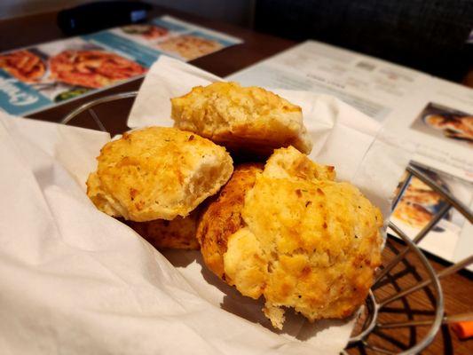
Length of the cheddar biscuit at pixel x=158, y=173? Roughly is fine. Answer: 7 centimeters.
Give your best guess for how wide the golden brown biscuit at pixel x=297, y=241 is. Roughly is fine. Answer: 8 centimeters.
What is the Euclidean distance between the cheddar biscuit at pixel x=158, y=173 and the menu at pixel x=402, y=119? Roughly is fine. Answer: 30 centimeters.
